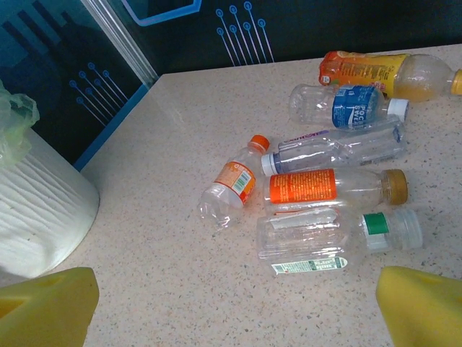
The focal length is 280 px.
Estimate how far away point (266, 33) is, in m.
0.603
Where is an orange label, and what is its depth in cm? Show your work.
Position in the image: (308, 186)
Edges: (269, 190), (334, 183)
Apparent size = sqrt((334 - 269)^2 + (190 - 183)^2) = 65 px
Real size: about 7.3 cm
Depth = focal length * real size / apparent size = 280 * 7.3 / 65 = 31.4 cm
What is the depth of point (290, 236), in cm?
29.6
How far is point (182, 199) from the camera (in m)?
0.483
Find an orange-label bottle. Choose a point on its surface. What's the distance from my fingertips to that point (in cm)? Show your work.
Where the fingertips would meet: at (236, 281), depth: about 9.3 cm
Orange-label bottle: at (341, 68), depth: about 44.0 cm
Forward = object depth - fingertip depth = 44.0 - 9.3 = 34.7 cm
Right of the fingertips: about 17.0 cm
Down from the fingertips: about -20.4 cm
Straight-line distance = sqrt(forward^2 + right^2 + down^2) = sqrt(34.7^2 + 17.0^2 + (-20.4)^2) = 43.7 cm
